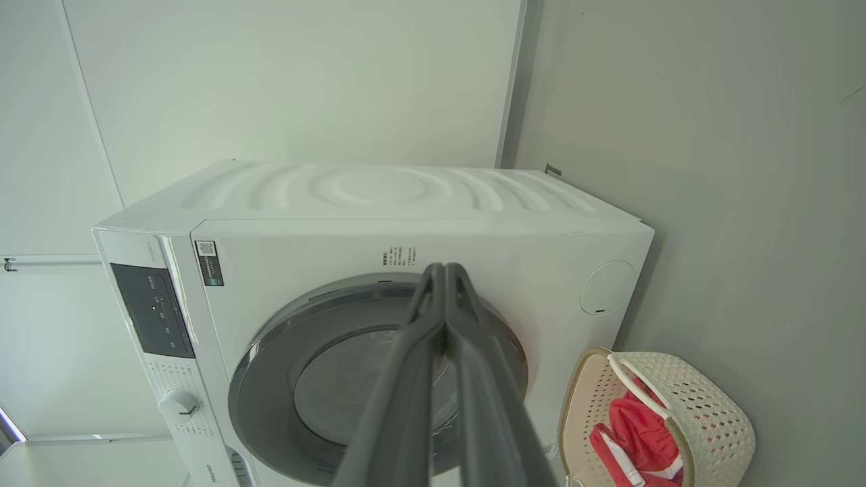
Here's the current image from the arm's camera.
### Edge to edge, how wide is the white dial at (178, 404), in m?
0.045 metres

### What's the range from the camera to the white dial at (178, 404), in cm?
42.7 centimetres

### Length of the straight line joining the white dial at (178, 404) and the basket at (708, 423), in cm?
63.5 centimetres

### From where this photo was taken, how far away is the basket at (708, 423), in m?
0.340 metres

